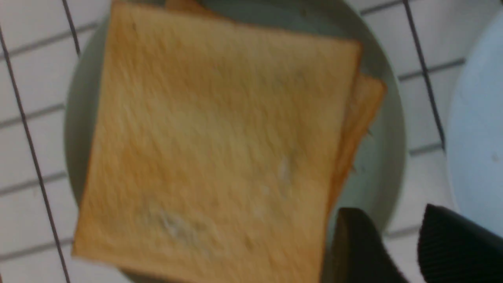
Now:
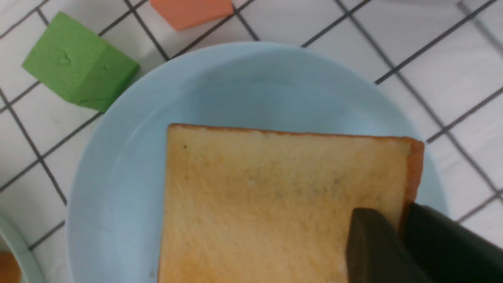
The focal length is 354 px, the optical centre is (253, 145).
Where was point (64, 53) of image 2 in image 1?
out of view
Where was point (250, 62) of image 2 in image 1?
out of view
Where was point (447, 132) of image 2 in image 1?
out of view
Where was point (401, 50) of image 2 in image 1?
out of view
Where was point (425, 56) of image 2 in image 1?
out of view
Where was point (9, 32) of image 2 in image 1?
out of view
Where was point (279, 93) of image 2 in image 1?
out of view
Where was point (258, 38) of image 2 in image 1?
out of view
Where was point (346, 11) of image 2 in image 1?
out of view
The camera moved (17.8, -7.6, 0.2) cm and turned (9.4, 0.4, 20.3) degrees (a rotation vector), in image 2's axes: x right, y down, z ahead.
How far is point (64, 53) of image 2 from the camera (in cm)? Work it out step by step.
Same point in image 1: out of view, so can't triangulate
Depth by eye ≈ 17.7 cm
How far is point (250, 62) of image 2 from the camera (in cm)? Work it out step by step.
Same point in image 1: out of view, so can't triangulate
Depth by eye ≈ 18.5 cm
